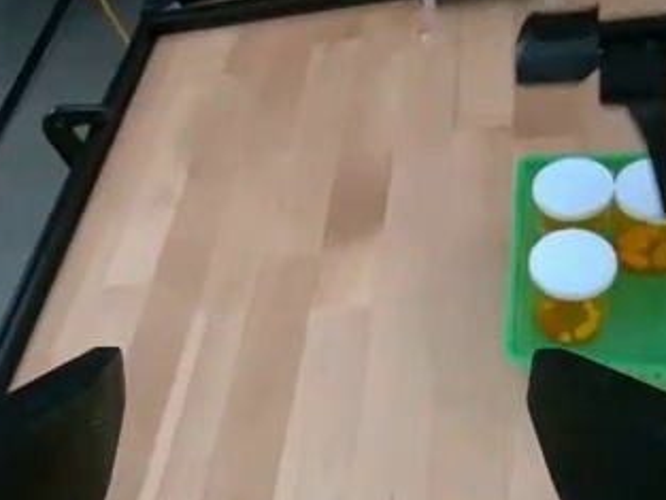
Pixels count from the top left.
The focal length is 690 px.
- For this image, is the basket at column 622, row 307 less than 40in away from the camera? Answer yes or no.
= yes
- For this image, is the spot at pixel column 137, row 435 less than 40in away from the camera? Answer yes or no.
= yes
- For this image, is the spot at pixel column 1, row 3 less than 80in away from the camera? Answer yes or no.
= no
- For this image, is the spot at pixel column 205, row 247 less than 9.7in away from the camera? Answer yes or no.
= no
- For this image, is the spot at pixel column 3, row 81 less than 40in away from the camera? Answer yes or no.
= no
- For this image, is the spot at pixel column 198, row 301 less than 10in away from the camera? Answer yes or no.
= no
